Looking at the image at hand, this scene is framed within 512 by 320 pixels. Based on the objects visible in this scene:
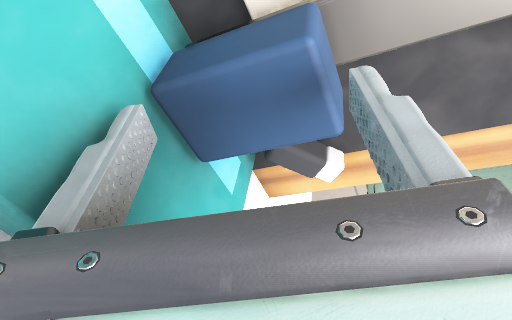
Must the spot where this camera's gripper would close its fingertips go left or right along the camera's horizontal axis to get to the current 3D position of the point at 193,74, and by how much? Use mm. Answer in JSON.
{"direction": "left", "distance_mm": 28}

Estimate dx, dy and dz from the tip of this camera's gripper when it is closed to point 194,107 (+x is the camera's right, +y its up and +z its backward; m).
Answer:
(-0.030, 0.005, -0.033)

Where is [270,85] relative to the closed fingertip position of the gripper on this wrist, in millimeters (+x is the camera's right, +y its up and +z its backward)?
(12, 13, -15)

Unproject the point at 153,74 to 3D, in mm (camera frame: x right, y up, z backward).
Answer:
(-60, 50, -195)

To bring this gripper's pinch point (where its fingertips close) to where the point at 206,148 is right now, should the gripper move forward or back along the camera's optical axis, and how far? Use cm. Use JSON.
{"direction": "forward", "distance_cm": 5.5}

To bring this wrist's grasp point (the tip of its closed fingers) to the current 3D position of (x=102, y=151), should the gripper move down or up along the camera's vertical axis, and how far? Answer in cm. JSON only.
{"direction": "down", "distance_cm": 2.1}

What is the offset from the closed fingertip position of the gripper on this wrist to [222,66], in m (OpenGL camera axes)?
(-0.012, 0.022, -0.013)

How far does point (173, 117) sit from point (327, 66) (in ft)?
0.295

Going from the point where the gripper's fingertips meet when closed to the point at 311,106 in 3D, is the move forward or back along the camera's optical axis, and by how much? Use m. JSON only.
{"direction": "forward", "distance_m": 0.020}

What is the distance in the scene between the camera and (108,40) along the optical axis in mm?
167

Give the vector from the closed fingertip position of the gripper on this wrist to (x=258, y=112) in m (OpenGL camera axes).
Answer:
(0.006, 0.001, -0.028)

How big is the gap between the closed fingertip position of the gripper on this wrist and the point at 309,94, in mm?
35

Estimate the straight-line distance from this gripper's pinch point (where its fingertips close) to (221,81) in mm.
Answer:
27

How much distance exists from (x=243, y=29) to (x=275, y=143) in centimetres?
6.6

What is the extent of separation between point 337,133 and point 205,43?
92mm

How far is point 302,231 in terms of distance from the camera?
61 mm

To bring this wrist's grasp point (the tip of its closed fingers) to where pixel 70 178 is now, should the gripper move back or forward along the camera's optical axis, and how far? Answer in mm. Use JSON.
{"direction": "back", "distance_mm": 39}

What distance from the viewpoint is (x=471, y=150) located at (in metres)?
0.288

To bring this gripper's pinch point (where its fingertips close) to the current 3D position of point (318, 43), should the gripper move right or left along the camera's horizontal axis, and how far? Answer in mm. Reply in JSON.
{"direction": "right", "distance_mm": 33}

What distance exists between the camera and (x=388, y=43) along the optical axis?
0.203 meters
